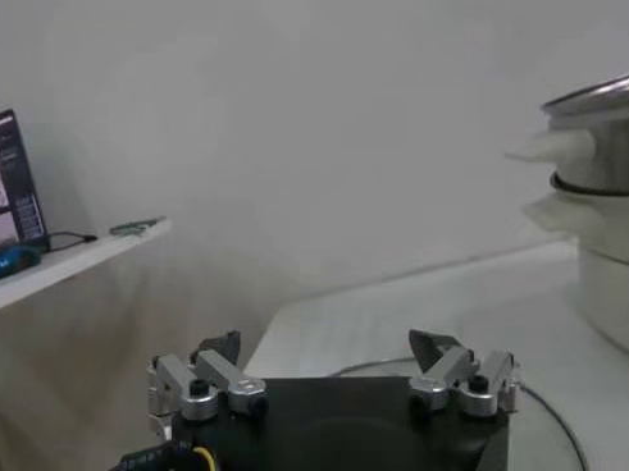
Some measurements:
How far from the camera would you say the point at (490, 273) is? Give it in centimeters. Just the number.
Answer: 61.3
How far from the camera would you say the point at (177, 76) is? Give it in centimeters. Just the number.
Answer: 70.7
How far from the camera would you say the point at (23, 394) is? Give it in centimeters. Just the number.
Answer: 92.5
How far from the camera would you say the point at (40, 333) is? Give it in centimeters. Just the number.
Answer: 88.0
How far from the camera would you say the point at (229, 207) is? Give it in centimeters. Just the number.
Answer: 74.5
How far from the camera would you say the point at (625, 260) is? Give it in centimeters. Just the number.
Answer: 33.1
